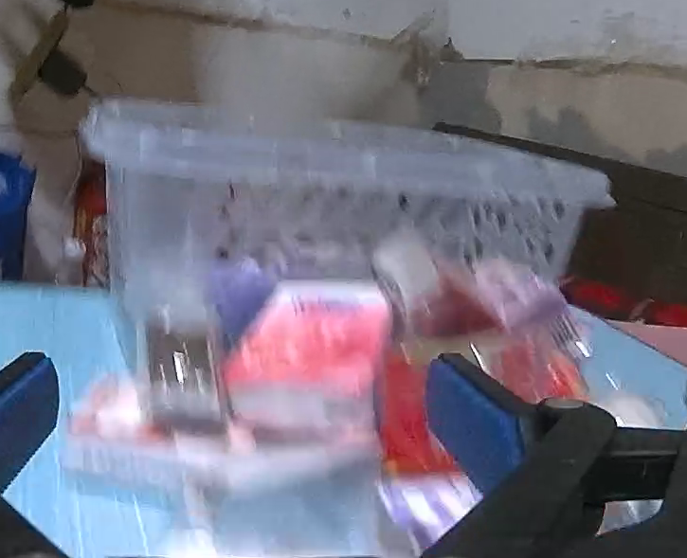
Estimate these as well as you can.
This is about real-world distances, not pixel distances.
Length of the straight line joining point (629, 0) and point (495, 263)? Tell me briefly.
=> 106.6 cm or so.
Length of the straight line joining point (331, 218) and point (291, 350)? Tell me briefly.
=> 7.6 cm or so.
Length of the straight line joining point (49, 297) and point (496, 87)? Tell me briefly.
=> 115.1 cm or so.
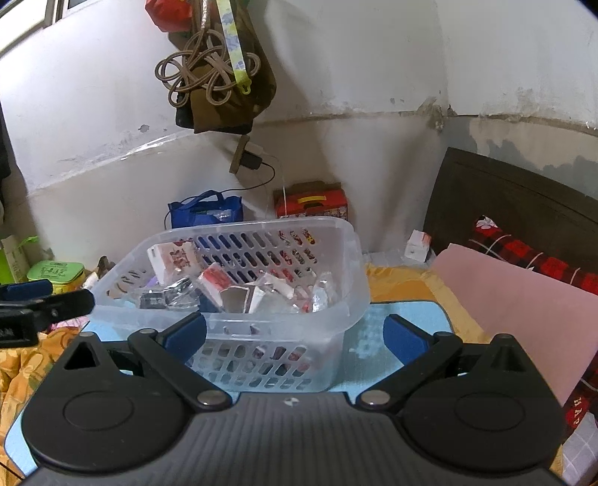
Length of the straight line joining point (492, 76) and point (429, 93)? Tell me briefly.
=> 30.2 cm or so.
Length of the straight line joining point (284, 100) and point (98, 250)? Tell me briefly.
=> 91.7 cm or so.
Length of the straight line joining point (243, 84) and point (352, 373)? Tell me briefly.
=> 63.6 cm or so.
